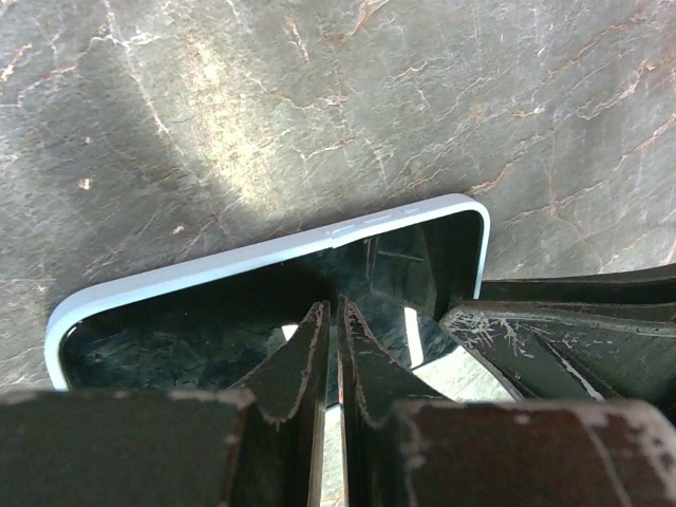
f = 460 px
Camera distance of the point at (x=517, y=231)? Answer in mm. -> 207 mm
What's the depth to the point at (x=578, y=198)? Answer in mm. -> 220 mm
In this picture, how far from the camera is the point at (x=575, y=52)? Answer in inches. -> 6.9 in
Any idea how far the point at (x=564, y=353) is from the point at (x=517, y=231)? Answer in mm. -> 67 mm
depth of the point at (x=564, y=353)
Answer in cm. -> 15.8 cm
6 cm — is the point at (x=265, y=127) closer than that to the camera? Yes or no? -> no
